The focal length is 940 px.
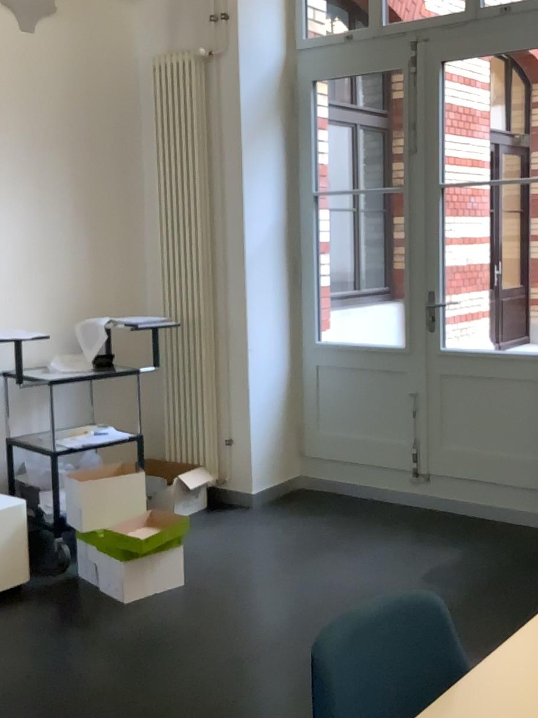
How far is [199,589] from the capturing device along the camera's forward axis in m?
4.25

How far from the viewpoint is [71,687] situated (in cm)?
336

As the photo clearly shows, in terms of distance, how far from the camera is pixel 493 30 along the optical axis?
4.43 metres

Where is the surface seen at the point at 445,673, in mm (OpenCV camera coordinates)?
(341, 607, 1836)

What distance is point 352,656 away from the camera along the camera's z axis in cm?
165

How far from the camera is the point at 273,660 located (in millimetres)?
3502

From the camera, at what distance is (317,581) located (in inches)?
170

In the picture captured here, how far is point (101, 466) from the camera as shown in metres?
4.56

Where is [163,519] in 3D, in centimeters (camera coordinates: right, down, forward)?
(-48, 74, 441)

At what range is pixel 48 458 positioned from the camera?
4750 mm

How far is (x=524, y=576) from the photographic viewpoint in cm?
421
